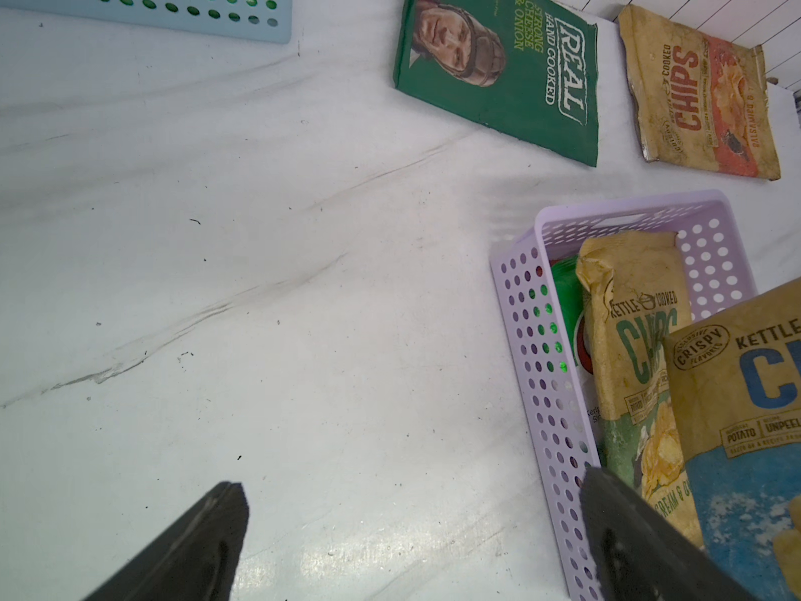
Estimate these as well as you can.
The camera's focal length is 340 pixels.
Camera distance of the lilac basket located at <529, 307>?
A: 0.17 m B: 0.29 m
B
Please report the left/right offset of the lilac basket located at <529, 307> from the gripper.
A: right 0.12 m B: left 0.12 m
A
